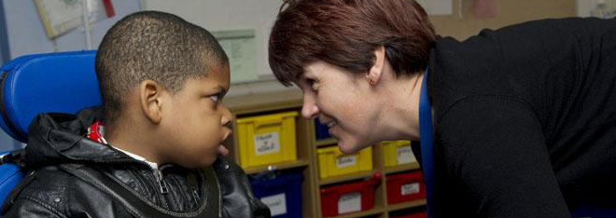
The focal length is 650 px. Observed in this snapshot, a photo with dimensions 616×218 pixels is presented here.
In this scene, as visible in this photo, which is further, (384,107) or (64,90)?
(64,90)

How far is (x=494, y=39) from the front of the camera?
41.6 inches

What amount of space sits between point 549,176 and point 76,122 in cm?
93

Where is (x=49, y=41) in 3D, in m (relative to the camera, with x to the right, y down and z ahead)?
(-1.03, -0.27, 2.59)

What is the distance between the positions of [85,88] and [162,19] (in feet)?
0.82

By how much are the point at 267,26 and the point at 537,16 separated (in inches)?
66.6

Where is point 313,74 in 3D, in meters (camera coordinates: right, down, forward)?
(0.01, -0.06, 1.13)

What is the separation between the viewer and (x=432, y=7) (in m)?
3.42

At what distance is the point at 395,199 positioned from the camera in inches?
121

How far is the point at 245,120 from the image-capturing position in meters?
2.68

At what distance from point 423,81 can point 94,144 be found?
62 cm

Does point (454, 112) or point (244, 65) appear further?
point (244, 65)

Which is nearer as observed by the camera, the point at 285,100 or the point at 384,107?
the point at 384,107

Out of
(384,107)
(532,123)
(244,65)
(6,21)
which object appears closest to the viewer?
(532,123)

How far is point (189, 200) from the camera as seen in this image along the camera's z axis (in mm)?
1355

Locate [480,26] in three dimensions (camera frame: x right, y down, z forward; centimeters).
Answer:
(96, -46, 359)

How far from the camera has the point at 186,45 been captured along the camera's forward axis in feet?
4.33

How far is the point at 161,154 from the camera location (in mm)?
1320

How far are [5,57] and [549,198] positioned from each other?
2183mm

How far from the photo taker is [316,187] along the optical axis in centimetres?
286

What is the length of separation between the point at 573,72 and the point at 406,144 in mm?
2030

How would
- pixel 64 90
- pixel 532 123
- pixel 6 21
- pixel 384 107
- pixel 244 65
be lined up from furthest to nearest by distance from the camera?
pixel 244 65 → pixel 6 21 → pixel 64 90 → pixel 384 107 → pixel 532 123

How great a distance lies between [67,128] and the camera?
1.31 metres
